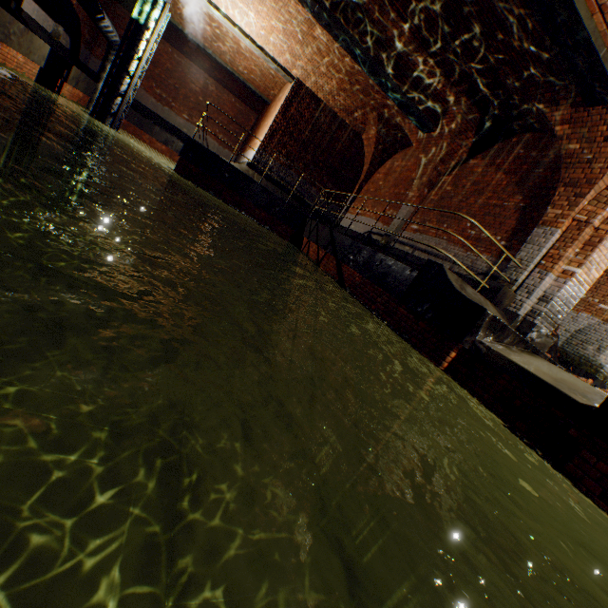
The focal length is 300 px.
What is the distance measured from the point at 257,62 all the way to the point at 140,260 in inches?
422

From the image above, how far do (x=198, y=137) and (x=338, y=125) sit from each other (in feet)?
38.4

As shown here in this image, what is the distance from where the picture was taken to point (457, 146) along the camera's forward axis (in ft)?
31.0

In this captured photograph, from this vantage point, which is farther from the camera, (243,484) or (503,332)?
(243,484)

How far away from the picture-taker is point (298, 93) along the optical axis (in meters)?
12.5

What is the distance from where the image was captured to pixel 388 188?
500 inches

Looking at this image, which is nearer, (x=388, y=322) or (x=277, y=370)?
(x=388, y=322)

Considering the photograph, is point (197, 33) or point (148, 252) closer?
point (148, 252)

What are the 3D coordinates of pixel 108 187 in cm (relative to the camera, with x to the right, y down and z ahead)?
(-1158, -690, 1803)

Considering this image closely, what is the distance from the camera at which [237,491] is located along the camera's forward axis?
534cm

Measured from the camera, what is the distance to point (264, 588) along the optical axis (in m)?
4.13

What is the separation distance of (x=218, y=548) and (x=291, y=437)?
8.51 feet

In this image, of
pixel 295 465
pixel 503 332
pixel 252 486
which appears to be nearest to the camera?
pixel 503 332

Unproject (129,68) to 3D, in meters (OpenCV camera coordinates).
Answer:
(-6.13, -8.27, 10.69)

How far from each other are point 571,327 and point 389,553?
9700mm

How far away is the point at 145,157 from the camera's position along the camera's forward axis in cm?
1825

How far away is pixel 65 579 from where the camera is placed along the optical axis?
3.50 m

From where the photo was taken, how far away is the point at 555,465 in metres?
3.17

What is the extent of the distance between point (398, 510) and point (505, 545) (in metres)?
1.57

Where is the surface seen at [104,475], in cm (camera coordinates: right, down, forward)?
(-306, 264, 468)

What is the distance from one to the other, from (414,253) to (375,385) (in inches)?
219

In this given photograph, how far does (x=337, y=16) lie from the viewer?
778 cm

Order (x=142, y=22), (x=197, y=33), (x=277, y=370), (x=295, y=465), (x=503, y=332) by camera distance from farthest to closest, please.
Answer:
(x=197, y=33)
(x=142, y=22)
(x=277, y=370)
(x=295, y=465)
(x=503, y=332)
